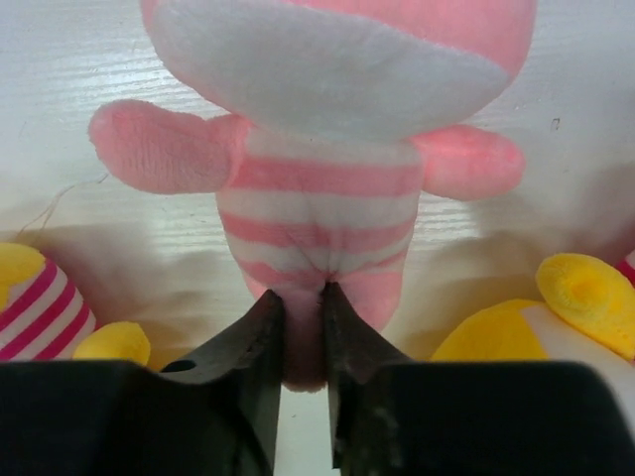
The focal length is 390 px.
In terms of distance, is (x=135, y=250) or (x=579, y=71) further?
(x=135, y=250)

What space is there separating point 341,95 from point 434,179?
0.132 ft

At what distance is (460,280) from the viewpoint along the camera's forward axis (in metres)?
0.194

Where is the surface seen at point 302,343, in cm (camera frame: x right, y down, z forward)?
(-0.6, 3.3, 12.7)

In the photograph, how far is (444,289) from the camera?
0.197m

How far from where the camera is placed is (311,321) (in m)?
0.127

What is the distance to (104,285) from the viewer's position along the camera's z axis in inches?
8.16

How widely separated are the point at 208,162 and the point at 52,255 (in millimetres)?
150

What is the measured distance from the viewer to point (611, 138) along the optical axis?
16.7 cm

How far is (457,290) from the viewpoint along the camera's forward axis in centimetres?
19.6

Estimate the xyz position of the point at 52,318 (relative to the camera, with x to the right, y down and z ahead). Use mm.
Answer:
(-114, 33, 165)

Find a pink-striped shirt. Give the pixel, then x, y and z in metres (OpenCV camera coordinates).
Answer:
(328, 189), at (0.003, -0.015, 0.114)

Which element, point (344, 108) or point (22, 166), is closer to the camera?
point (344, 108)

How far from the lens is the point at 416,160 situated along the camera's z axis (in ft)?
0.379

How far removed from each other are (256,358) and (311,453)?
194mm

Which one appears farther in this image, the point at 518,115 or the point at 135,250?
the point at 135,250

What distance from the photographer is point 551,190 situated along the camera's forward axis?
6.96 inches

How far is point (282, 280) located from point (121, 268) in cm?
12.0
